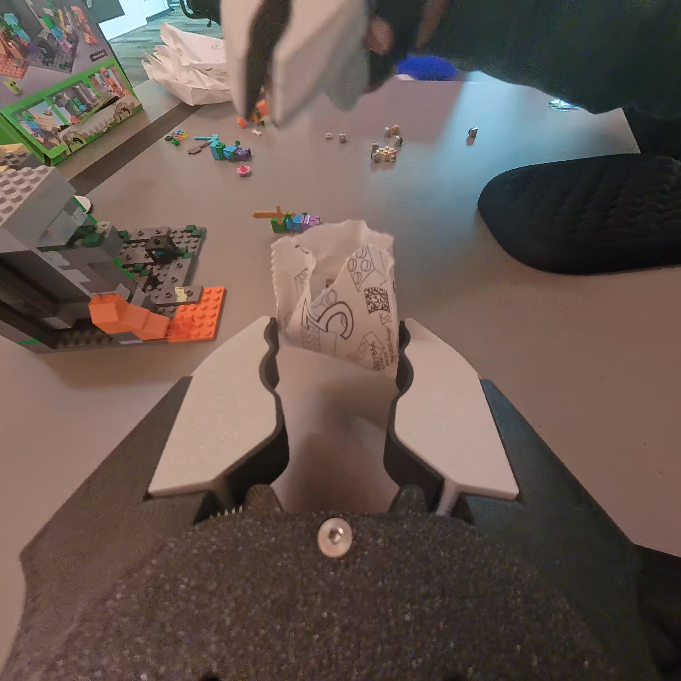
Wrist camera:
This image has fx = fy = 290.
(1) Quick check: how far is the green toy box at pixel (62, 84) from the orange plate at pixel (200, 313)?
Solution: 41.7 centimetres
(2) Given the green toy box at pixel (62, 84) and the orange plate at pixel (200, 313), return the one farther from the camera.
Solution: the green toy box
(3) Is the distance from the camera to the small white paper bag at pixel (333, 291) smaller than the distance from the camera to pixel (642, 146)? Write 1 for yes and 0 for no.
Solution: 1
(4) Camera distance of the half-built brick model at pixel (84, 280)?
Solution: 17.0 centimetres
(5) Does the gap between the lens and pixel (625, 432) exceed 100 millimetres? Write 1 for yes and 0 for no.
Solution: 1
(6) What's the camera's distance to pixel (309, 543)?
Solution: 4.8 centimetres
